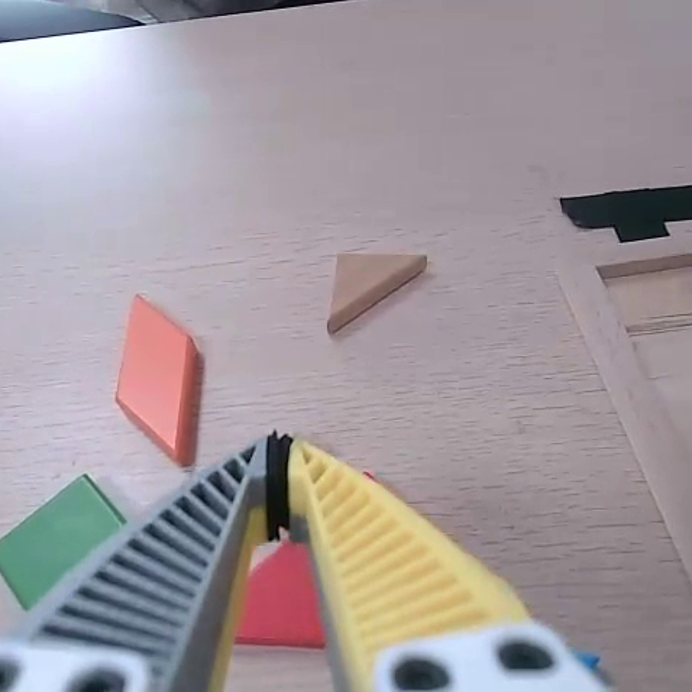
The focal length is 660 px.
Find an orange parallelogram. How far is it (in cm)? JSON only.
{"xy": [155, 377], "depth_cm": 22.9}
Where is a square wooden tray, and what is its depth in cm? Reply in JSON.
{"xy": [608, 361], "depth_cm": 21.9}
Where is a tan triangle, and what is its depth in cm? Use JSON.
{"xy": [372, 281], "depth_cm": 24.7}
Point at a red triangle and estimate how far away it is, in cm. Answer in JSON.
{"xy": [284, 597], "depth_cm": 18.3}
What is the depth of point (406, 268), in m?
0.249
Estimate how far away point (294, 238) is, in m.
0.272
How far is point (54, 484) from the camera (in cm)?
21.9
